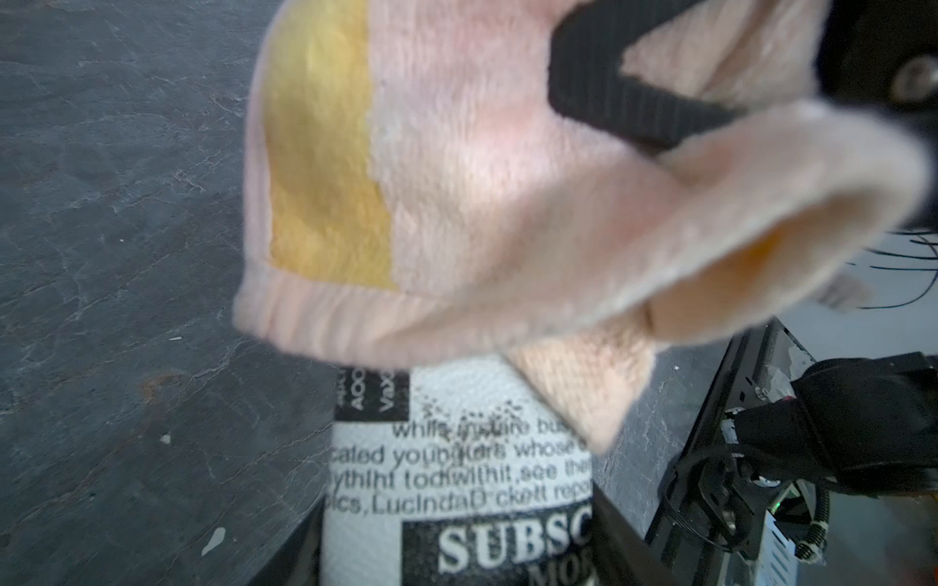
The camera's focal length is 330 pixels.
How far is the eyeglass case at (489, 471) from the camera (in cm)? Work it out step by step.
Real size ≈ 5.7 cm
Edges: (329, 471), (591, 471)
Apparent size = 591 − 329 = 262 px
Depth = focal length × real size ÷ apparent size = 330 × 5.7 ÷ 262 = 7.2 cm
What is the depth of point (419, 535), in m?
0.064
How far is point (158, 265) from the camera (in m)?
0.206
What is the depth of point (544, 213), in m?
0.069
